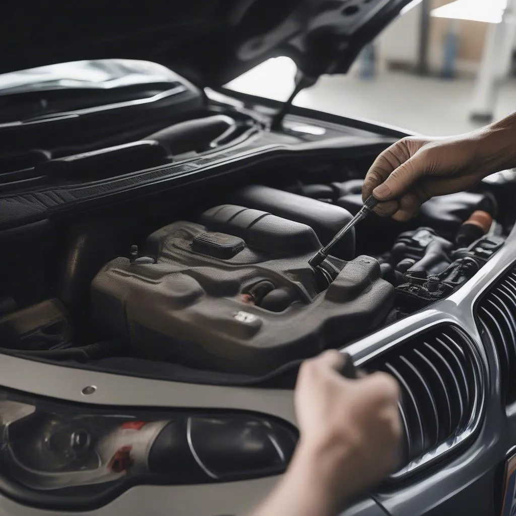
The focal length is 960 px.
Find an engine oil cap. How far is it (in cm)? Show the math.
Pixel: (217, 244)
Edge pixels: (192, 242), (244, 246)
Span in the image = √((244 − 192)² + (246 − 242)²) = 52 px
Real span ≈ 8.6 cm
Distance from the camera = focal length × real span / span in the image = 960 × 8.6 / 52 = 158.8 cm
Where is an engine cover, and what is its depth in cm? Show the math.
Pixel: (236, 294)
Edge pixels: (91, 294), (391, 294)
Span in the image = 391 − 91 = 300 px
Real span ≈ 46.2 cm
Distance from the camera = focal length × real span / span in the image = 960 × 46.2 / 300 = 147.8 cm
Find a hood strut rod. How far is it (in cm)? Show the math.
Pixel: (287, 104)
Edge pixels: (271, 129), (307, 76)
Span in the image = √((307 − 271)² + (129 − 76)²) = 64 px
Real span ≈ 14.9 cm
Distance from the camera = focal length × real span / span in the image = 960 × 14.9 / 64 = 223.5 cm
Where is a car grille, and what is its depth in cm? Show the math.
Pixel: (434, 392)
Edge pixels: (432, 460), (438, 326)
Span in the image = √((438 − 432)² + (460 − 326)²) = 134 px
Real span ≈ 20.1 cm
Distance from the camera = focal length × real span / span in the image = 960 × 20.1 / 134 = 144.0 cm
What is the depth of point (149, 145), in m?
1.83
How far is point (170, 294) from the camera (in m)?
1.46
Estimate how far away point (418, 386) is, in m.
1.43
